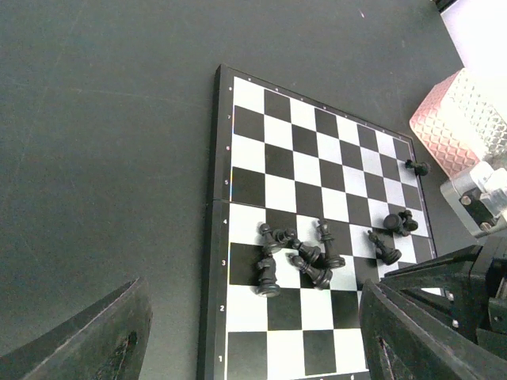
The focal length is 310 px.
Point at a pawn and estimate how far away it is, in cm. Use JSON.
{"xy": [321, 277], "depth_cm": 24.7}
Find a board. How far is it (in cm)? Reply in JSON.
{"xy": [295, 160], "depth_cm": 29.7}
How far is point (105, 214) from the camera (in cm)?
21.5
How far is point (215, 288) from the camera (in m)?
0.22
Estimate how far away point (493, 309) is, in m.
0.17
